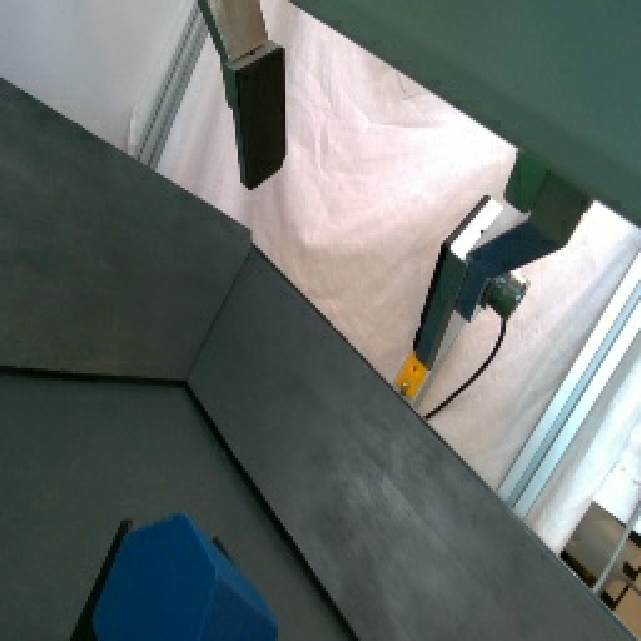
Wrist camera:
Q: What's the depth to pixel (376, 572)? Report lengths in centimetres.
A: Approximately 40.3 cm.
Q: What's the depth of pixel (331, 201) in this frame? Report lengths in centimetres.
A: 69.7 cm.
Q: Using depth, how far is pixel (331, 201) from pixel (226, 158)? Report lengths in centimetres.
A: Looks like 30.3 cm.
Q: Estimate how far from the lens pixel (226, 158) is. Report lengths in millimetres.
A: Pixel (226, 158) sits about 867 mm away.
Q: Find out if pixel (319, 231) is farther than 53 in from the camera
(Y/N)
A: N
